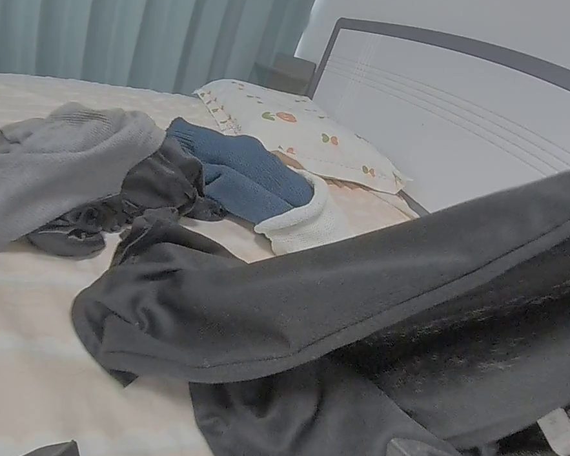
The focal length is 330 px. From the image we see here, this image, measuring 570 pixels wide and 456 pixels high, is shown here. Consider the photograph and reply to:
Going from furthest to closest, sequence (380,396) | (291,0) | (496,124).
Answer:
(291,0)
(496,124)
(380,396)

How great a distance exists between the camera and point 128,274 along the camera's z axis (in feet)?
0.80

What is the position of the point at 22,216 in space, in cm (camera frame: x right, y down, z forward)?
(-22.2, -1.8, 23.5)

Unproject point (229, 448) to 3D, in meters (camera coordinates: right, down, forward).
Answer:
(-0.031, 0.136, 0.178)

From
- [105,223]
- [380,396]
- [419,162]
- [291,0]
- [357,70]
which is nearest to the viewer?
[380,396]

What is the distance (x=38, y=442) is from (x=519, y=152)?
0.85 m

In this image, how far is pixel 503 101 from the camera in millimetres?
670

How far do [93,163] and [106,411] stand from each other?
0.710 ft

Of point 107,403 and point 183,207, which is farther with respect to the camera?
point 183,207

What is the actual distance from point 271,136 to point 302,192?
0.35m

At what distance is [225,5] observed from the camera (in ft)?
4.38

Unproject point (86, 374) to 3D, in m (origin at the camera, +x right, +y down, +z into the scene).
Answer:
(-0.134, 0.097, 0.187)

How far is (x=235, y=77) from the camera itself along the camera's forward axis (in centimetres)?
158.0

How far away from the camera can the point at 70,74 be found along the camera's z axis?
3.871ft

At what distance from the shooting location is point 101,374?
0.630 feet

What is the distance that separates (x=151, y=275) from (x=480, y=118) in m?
0.78

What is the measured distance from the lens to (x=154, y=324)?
0.673 feet

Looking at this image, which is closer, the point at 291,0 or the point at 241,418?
the point at 241,418

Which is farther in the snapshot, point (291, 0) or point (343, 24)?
point (291, 0)

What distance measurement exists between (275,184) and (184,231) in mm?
141

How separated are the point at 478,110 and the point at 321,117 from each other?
1.636ft

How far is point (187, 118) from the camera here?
0.85m

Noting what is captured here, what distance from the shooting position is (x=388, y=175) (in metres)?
0.86
